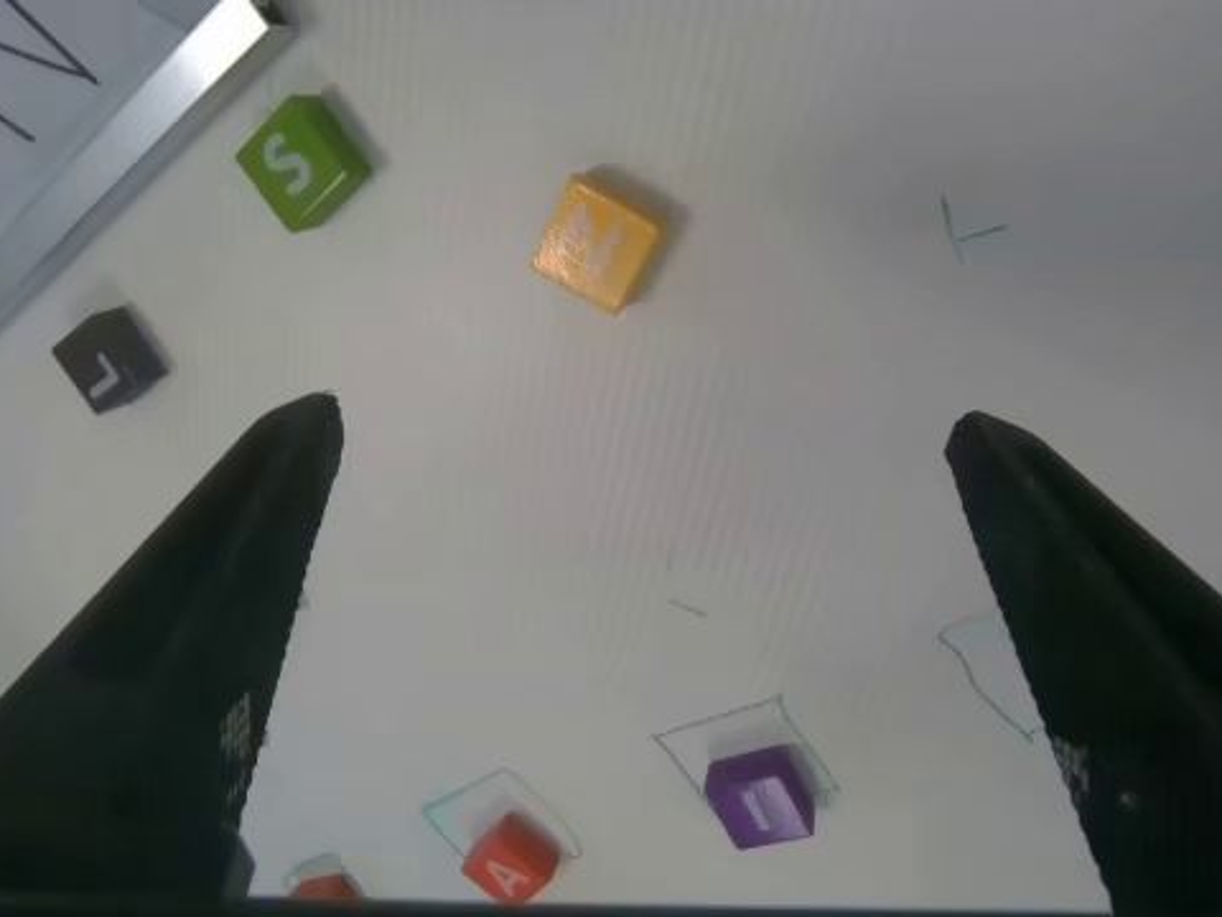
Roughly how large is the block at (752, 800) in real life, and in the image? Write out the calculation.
Physical size ≈ 3.2 cm
Edges: (715, 810), (804, 787)
Size in the image = √((804 − 715)² + (810 − 787)²) = 92 px
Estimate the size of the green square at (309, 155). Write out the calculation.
Physical size ≈ 3.4 cm
Edges: (265, 200), (340, 125)
Size in the image = √((340 − 265)² + (200 − 125)²) = 106 px
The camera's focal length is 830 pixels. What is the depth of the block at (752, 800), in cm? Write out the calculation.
Distance from the camera = focal length × physical size / size in the image = 830 × 3.2 / 92 = 28.9 cm
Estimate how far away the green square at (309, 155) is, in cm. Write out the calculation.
Distance from the camera = focal length × physical size / size in the image = 830 × 3.4 / 106 = 26.6 cm
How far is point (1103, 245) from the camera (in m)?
0.213
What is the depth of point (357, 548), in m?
0.320
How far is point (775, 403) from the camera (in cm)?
25.3
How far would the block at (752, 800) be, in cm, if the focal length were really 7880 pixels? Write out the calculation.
Distance from the camera = focal length × physical size / size in the image = 7880 × 3.2 / 92 = 274.1 cm
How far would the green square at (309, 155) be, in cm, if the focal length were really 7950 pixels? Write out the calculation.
Distance from the camera = focal length × physical size / size in the image = 7950 × 3.4 / 106 = 255.0 cm
